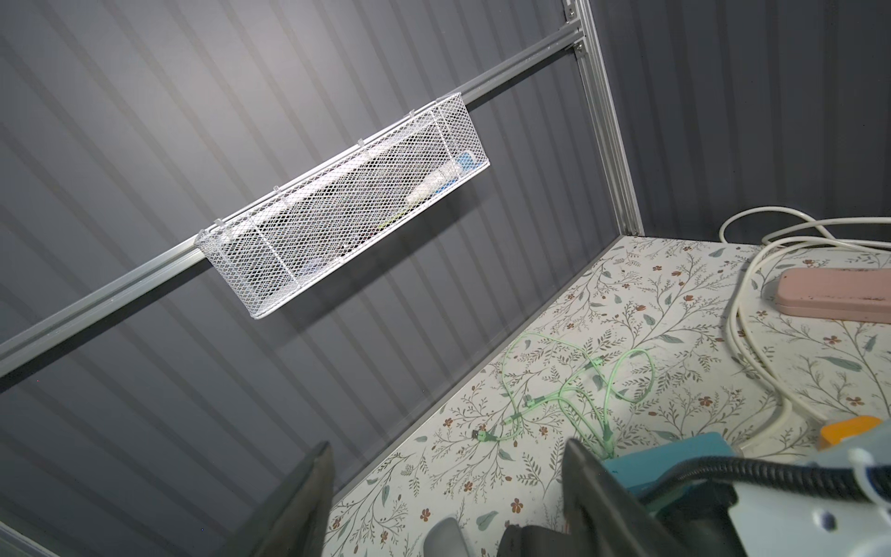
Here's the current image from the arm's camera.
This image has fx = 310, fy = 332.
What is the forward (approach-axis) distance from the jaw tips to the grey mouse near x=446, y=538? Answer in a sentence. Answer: To be level with the grey mouse near x=446, y=538, the gripper must still advance 155 millimeters.
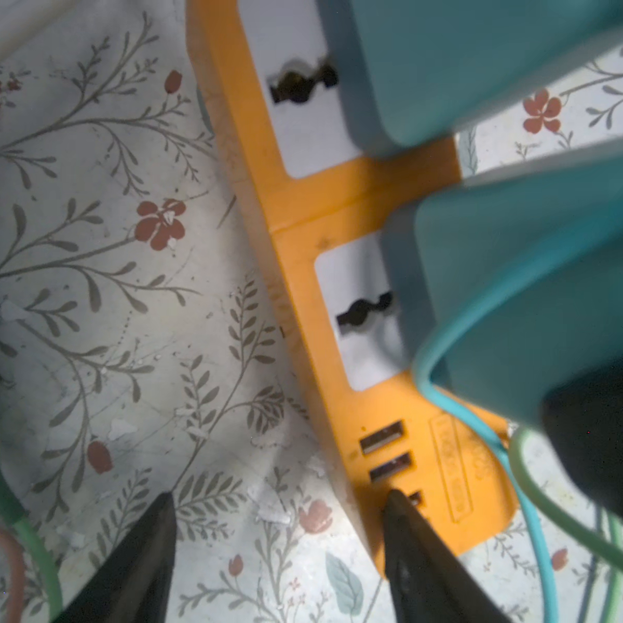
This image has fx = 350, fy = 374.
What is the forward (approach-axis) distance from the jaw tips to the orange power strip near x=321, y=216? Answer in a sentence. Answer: To be level with the orange power strip near x=321, y=216, the gripper must still advance 18 millimeters.
